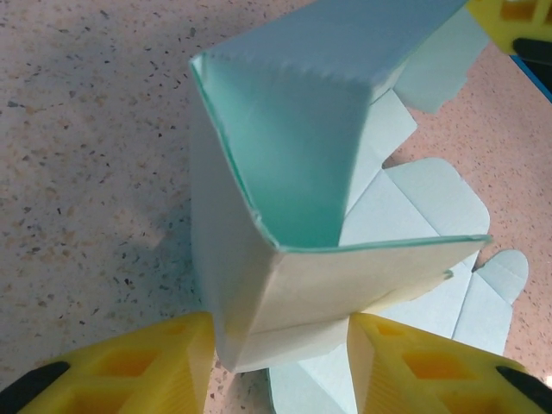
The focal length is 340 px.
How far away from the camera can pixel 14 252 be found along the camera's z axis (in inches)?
4.66

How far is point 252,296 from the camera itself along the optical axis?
72 mm

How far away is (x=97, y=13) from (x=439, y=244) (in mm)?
192

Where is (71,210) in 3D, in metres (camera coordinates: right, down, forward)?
(-0.081, 0.002, 0.132)

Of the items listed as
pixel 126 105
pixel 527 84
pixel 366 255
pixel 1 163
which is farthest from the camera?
pixel 527 84

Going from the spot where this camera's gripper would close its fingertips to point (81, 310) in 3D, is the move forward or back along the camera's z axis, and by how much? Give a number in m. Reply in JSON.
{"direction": "forward", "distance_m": 0.029}

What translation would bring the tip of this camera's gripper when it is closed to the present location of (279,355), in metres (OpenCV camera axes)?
(0.000, 0.017, 0.022)

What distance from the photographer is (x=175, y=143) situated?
0.165 metres

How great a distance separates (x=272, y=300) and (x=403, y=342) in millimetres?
30

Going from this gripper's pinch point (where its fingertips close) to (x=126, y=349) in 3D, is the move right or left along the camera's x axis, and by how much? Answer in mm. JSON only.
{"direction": "left", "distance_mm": 33}

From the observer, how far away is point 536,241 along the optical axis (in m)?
0.318

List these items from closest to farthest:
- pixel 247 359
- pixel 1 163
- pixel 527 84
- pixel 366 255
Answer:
pixel 366 255, pixel 247 359, pixel 1 163, pixel 527 84

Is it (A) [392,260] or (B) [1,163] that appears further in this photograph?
(B) [1,163]

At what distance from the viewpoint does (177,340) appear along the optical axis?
0.073m

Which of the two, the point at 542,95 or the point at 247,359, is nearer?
the point at 247,359

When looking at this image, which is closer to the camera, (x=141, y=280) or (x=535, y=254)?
(x=141, y=280)

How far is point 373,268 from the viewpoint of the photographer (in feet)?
0.235

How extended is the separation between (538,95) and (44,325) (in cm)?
61.9

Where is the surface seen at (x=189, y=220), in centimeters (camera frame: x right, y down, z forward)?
(-4.0, 0.6, 15.5)

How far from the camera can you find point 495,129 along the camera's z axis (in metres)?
0.362

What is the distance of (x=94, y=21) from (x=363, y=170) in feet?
0.568

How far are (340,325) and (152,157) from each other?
112 millimetres

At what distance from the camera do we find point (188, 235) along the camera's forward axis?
0.152 meters

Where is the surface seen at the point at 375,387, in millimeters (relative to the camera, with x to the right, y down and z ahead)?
(21, 38, 70)

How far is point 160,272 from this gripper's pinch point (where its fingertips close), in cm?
6.9

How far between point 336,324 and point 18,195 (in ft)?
0.407

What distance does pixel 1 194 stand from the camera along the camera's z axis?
12.2 cm
